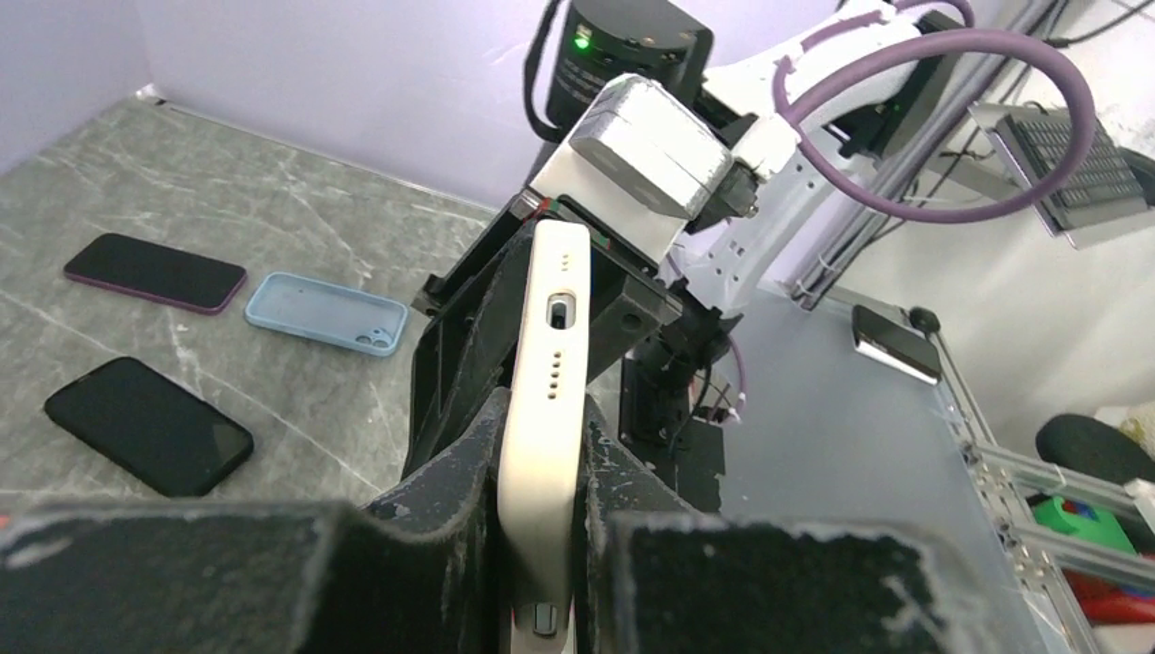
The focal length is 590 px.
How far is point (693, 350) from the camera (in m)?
0.615
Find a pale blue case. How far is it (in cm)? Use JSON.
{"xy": [315, 309], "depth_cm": 62.5}
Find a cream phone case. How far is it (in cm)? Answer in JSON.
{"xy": [546, 402], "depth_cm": 9.5}
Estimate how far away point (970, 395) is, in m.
0.913
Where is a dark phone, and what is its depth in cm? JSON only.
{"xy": [884, 337], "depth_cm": 91.5}
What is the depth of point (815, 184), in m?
0.513
